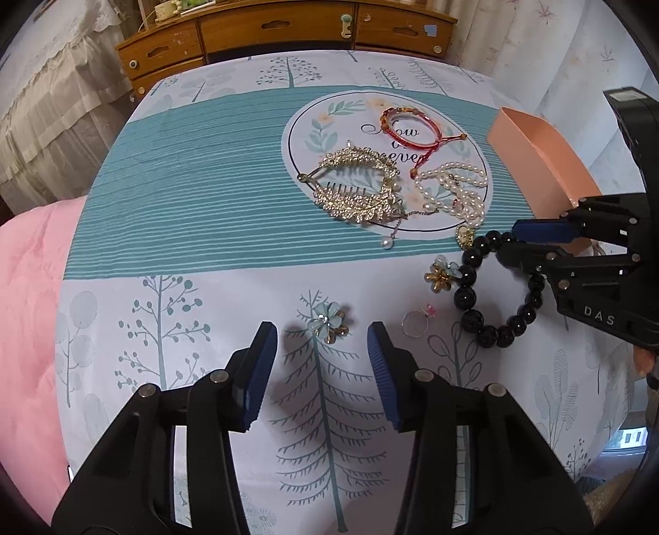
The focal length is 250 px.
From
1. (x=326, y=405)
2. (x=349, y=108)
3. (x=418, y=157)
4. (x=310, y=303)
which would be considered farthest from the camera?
(x=349, y=108)

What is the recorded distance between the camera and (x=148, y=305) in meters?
0.144

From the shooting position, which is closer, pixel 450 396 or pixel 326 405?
pixel 450 396

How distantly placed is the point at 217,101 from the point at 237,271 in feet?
0.749

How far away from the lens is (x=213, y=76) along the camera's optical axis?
27.8 centimetres

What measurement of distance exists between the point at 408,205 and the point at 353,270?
0.227 ft

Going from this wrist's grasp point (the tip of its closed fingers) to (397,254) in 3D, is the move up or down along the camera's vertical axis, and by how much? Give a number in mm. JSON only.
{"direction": "up", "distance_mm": 38}

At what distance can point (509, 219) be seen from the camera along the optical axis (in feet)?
0.593

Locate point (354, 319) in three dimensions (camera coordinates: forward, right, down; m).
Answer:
(0.145, 0.018, 0.036)

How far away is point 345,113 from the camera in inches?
8.98

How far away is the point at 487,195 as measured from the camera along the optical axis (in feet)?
0.624

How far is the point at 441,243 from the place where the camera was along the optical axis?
0.168 metres

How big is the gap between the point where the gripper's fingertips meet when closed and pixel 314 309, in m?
0.018

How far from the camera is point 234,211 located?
176 millimetres

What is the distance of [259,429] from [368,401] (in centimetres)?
6.5

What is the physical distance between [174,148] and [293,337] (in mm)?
219

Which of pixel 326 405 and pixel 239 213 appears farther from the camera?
pixel 239 213

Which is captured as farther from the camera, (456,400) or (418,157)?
(418,157)

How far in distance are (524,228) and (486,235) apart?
0.036 metres

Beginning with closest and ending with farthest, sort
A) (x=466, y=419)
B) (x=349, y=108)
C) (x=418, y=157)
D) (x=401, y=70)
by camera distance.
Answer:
1. (x=466, y=419)
2. (x=418, y=157)
3. (x=349, y=108)
4. (x=401, y=70)

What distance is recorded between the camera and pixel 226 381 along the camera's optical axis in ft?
0.240

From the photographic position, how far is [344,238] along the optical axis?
0.549ft

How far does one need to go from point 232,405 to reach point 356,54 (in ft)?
1.512

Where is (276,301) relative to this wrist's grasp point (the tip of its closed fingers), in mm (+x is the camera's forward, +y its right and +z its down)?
(18, -27, -9)

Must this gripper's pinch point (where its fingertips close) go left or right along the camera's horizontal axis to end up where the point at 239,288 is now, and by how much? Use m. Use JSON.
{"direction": "left", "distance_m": 0.052}

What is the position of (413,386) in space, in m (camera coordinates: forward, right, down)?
(0.071, 0.030, 0.042)

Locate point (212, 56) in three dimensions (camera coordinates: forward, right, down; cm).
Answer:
(59.5, -37.9, -69.3)
